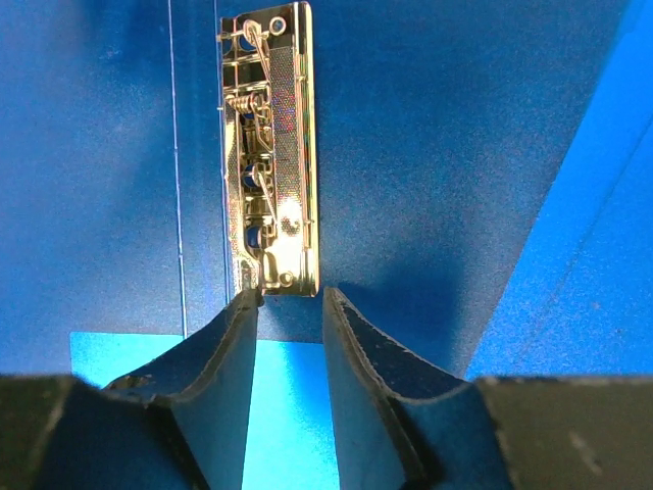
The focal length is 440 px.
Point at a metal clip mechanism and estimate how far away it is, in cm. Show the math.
Location: (266, 38)
Opposite edges: (224, 151), (315, 148)
Size in pixels = √((315 − 224)² + (151 − 148)²) = 91 px
True size ≈ 3.4 cm
Depth = focal length × true size ÷ size in pixels = 440 × 3.4 ÷ 91 = 16.4 cm
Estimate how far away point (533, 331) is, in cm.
13.7
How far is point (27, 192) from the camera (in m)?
0.189
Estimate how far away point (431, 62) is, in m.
0.139
